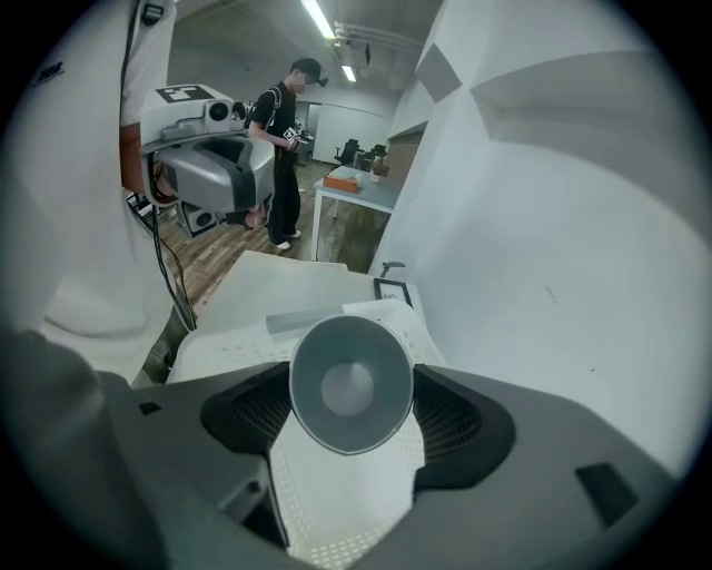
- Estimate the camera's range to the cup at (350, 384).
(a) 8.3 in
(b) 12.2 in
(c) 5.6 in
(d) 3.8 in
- d
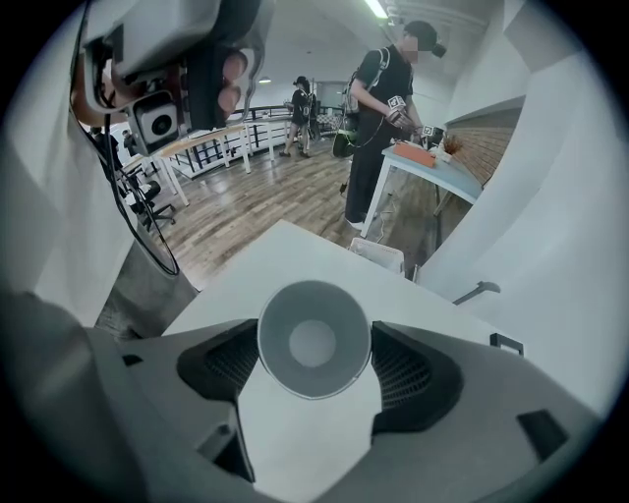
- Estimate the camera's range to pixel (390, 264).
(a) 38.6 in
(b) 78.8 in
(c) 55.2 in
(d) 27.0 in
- a
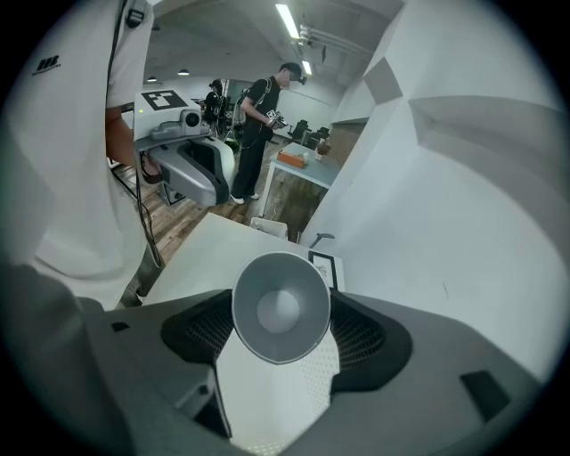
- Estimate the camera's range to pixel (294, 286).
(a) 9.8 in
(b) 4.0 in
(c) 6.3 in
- b
